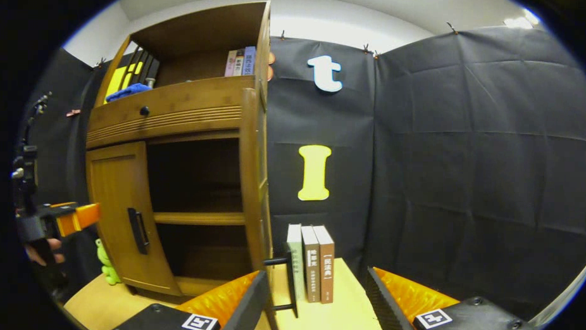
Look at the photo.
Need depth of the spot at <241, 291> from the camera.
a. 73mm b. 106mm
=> b. 106mm
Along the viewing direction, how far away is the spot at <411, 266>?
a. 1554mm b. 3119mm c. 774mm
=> c. 774mm
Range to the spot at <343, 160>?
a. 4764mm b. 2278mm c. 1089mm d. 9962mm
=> c. 1089mm
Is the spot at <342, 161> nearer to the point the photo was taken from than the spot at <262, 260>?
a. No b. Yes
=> a. No
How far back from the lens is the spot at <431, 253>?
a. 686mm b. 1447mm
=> a. 686mm
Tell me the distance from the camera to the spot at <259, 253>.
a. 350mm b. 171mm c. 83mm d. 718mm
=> b. 171mm
